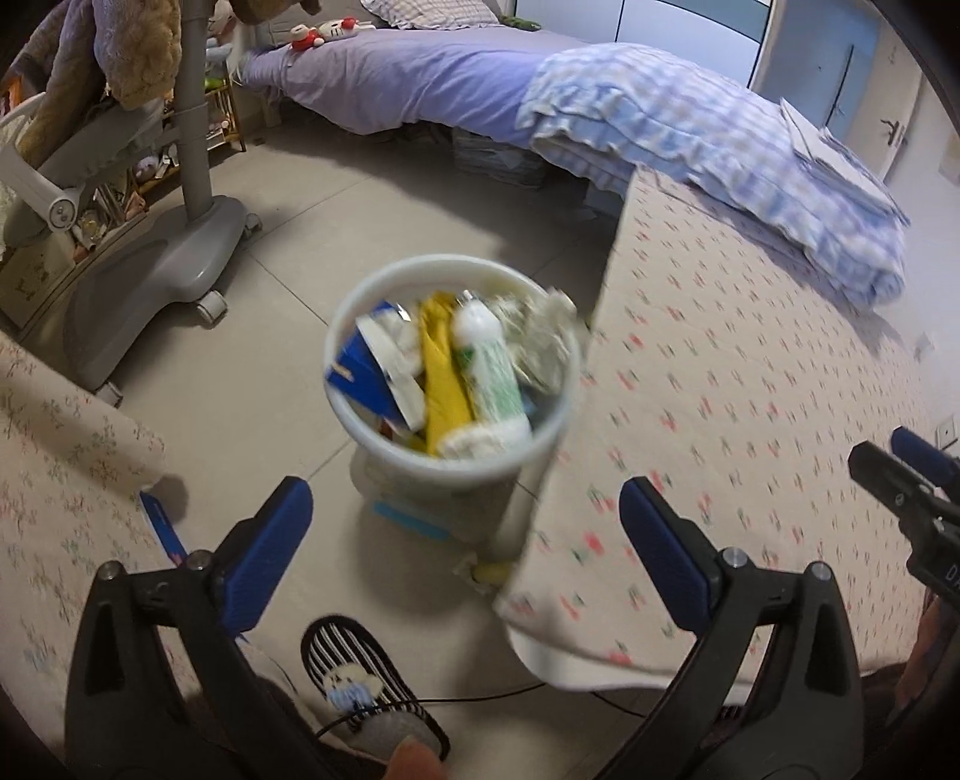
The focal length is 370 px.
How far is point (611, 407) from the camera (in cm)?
23.1
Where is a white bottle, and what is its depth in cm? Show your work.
Location: (481, 350)
Edges: (462, 377), (512, 363)
Size in pixels = √((512 - 462)² + (377 - 363)²) = 52 px
Actual size ≈ 3.6 cm
Distance = focal length × actual size / size in pixels = 370 × 3.6 / 52 = 25.6 cm
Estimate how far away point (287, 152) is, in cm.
105.4
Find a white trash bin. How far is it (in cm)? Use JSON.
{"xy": [411, 280], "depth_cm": 30.3}
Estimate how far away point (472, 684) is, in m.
0.359
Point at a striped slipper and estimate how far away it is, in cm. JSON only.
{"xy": [345, 662], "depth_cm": 32.3}
